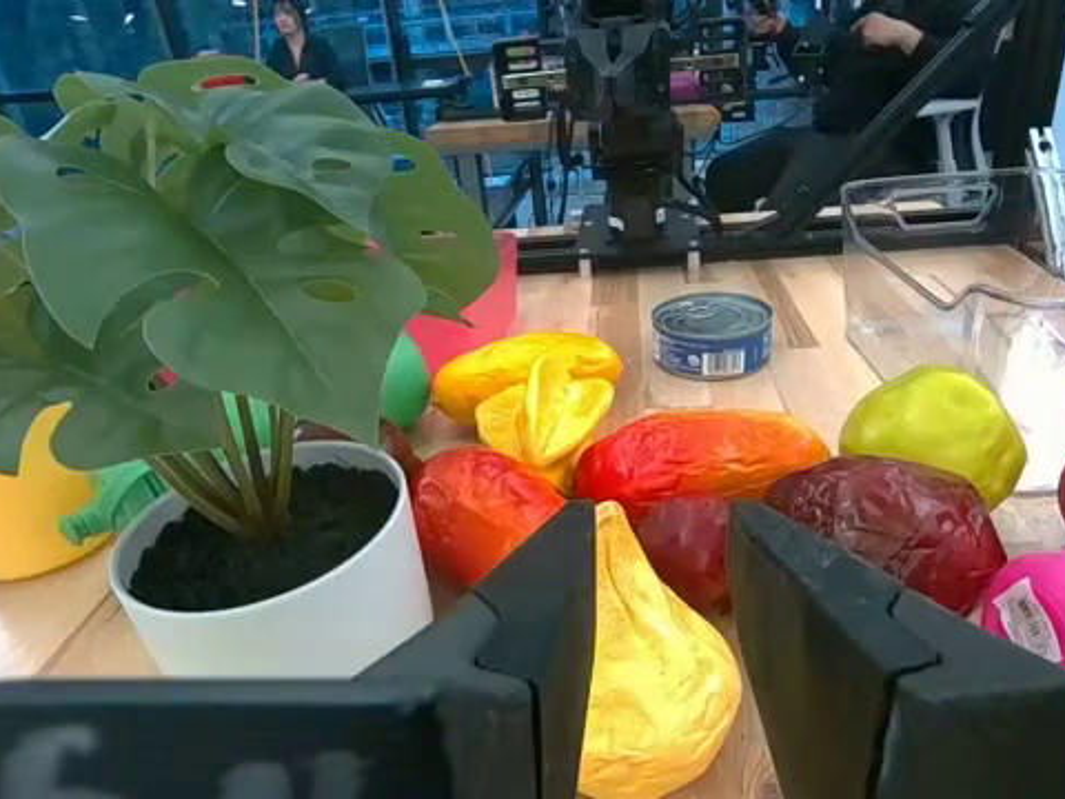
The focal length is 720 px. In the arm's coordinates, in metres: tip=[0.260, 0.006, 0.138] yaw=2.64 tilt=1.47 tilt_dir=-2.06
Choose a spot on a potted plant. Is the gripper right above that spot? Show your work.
Potted plant: pixel (227, 231)
Where the gripper would land: below the image
Offset right in the image: about -0.100 m
Offset up in the image: about 0.087 m
Image right, in the arm's axes = (cos(yaw), sin(yaw)) = (cos(2.64), sin(2.64)) = (-0.877, 0.481)
Image up, in the arm's axes = (-sin(yaw), cos(yaw)) = (-0.481, -0.877)
Move = offset right * image right + offset up * image up = -0.100 * (-0.877, 0.481) + 0.087 * (-0.481, -0.877) = (0.046, -0.124) m
New position = tip + move = (0.260, 0.006) + (0.046, -0.124) = (0.306, -0.118) m
Length of the move = sqrt(0.046^2 + (-0.124)^2) = 0.132 m
Lined up (within 0.02 m)? 0.132 >= 0.02, so no
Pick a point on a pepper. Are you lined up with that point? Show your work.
Pepper: pixel (932, 420)
Where the gripper would land: below the image
Offset right in the image: about 0.124 m
Offset up in the image: about 0.186 m
Image right, in the arm's axes = (cos(yaw), sin(yaw)) = (cos(2.64), sin(2.64)) = (-0.877, 0.481)
Image up, in the arm's axes = (-sin(yaw), cos(yaw)) = (-0.481, -0.877)
Move = offset right * image right + offset up * image up = 0.124 * (-0.877, 0.481) + 0.186 * (-0.481, -0.877) = (-0.198, -0.103) m
New position = tip + move = (0.260, 0.006) + (-0.198, -0.103) = (0.062, -0.097) m
Length of the move = sqrt((-0.198)^2 + (-0.103)^2) = 0.223 m
Lined up (within 0.02 m)? 0.223 >= 0.02, so no
